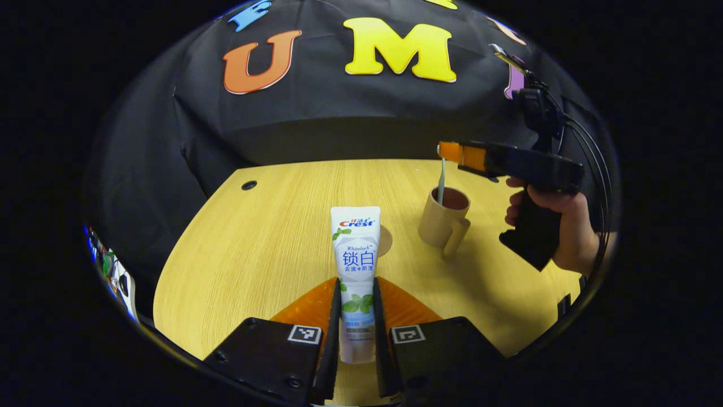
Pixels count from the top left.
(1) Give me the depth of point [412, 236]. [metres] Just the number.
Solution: 0.334
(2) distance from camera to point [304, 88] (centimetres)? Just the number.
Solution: 39.6
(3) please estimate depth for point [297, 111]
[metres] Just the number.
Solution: 0.448
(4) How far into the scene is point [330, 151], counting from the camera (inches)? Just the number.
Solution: 22.3
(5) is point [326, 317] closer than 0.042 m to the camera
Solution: No.
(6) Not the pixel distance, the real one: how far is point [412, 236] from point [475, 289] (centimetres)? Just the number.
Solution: 16.9
